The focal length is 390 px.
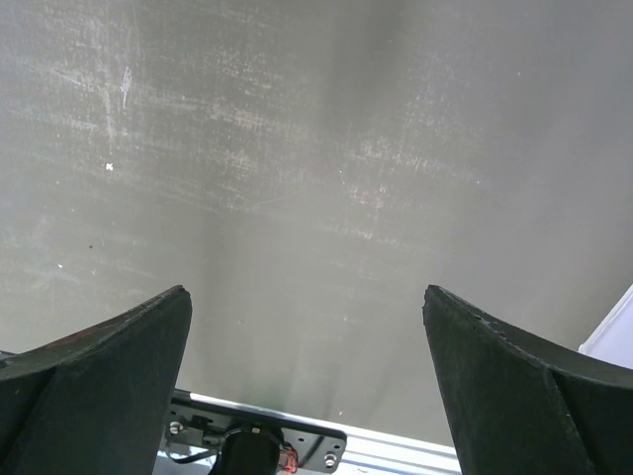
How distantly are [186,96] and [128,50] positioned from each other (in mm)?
43

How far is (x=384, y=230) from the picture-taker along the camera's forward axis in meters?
0.291

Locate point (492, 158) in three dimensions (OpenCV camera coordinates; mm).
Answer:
(117, -55, 257)

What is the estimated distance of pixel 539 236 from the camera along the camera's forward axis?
0.283 meters

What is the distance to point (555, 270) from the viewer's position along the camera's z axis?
0.296m

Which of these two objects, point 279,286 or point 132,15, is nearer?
point 132,15

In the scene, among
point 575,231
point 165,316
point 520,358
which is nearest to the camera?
point 520,358

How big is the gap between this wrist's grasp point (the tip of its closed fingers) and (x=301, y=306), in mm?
190

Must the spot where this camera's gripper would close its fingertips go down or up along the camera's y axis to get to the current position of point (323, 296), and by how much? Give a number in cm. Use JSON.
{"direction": "down", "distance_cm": 2.7}

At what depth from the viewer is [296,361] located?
371 millimetres

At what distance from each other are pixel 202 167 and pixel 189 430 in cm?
31.5

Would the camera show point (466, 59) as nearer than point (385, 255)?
Yes

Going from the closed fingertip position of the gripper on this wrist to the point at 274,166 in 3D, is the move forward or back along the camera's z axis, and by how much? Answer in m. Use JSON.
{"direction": "forward", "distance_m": 0.123}

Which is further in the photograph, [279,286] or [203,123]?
[279,286]

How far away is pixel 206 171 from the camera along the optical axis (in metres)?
0.278

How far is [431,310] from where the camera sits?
0.139m

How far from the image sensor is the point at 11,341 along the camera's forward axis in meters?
0.391

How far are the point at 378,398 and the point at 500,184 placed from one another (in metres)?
0.242

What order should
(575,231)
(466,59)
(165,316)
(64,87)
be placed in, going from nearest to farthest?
(165,316)
(466,59)
(64,87)
(575,231)

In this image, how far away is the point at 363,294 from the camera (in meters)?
0.323

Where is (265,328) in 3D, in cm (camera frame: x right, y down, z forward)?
(-4.6, 7.9, 35.2)

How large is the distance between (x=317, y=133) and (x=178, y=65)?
9.7 centimetres

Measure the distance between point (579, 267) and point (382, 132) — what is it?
0.612ft

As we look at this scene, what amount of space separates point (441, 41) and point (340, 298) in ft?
0.661

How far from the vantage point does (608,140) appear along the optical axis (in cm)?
24.4

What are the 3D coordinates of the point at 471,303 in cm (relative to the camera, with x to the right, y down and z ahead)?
(12.8, 5.2, 31.9)

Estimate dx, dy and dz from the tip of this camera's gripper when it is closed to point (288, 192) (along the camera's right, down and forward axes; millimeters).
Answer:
(-17, -55, 132)
